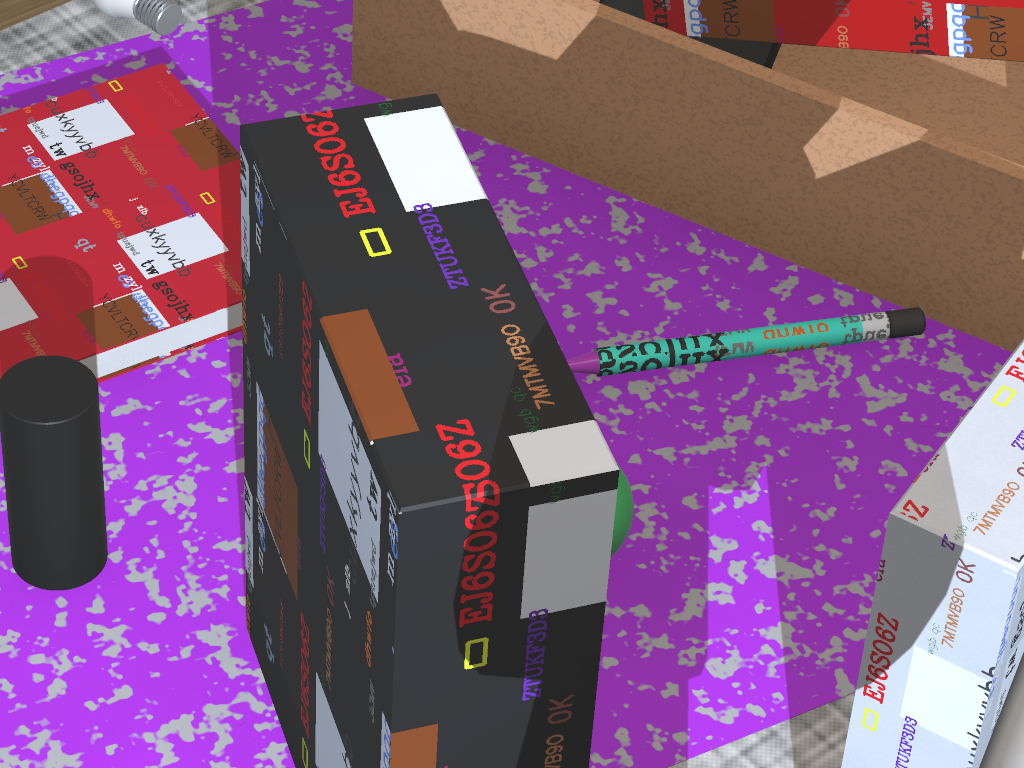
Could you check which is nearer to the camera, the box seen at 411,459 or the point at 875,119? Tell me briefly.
The nearer one is the box seen at 411,459.
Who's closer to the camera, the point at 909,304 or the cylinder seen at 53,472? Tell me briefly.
The cylinder seen at 53,472 is in front.
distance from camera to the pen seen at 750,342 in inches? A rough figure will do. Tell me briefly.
43 inches from the camera.
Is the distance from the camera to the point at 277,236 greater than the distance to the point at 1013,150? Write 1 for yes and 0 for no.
0
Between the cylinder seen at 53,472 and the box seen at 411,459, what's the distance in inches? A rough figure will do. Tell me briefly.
It comes to 9 inches.
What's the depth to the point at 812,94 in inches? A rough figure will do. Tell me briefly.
Estimated at 43 inches.
